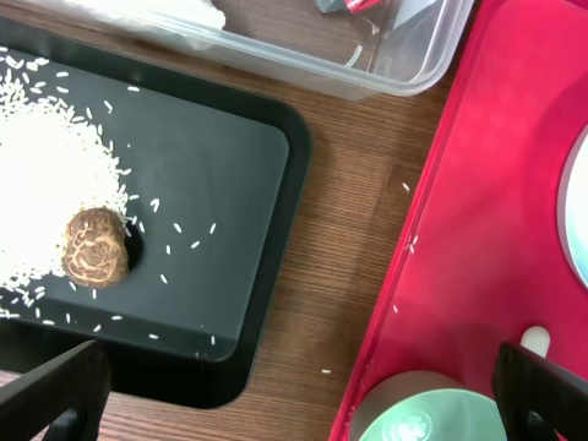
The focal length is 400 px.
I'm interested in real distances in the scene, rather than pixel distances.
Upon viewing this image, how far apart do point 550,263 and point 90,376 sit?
307 mm

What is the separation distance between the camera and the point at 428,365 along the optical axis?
0.289 metres

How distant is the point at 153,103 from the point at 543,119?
261 mm

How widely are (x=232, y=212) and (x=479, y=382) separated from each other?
224 millimetres

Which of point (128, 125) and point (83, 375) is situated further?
point (128, 125)

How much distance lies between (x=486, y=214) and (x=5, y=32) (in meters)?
0.322

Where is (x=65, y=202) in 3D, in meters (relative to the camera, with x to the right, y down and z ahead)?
(-0.143, -0.011, 0.251)

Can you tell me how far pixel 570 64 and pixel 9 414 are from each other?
0.341 m

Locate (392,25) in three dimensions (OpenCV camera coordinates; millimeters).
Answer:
(63, -125, 252)

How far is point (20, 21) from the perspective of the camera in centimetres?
22.6

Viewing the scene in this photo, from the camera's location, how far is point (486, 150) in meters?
0.270

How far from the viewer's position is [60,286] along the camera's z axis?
0.258 metres

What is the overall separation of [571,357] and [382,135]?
0.744ft

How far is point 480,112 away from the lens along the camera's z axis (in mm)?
266

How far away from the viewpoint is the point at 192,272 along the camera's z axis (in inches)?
10.42

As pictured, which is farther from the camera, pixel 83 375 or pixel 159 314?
pixel 159 314

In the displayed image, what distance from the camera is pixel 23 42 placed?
0.763ft

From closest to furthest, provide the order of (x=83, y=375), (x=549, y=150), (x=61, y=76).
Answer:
(x=83, y=375) → (x=61, y=76) → (x=549, y=150)

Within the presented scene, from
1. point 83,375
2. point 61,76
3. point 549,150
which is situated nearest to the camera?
point 83,375

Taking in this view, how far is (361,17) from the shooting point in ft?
0.831

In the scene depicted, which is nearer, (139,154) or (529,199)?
(139,154)

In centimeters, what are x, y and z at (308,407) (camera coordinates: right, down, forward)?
(1.0, 13.6, 28.8)

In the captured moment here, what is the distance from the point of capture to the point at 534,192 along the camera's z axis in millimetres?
278
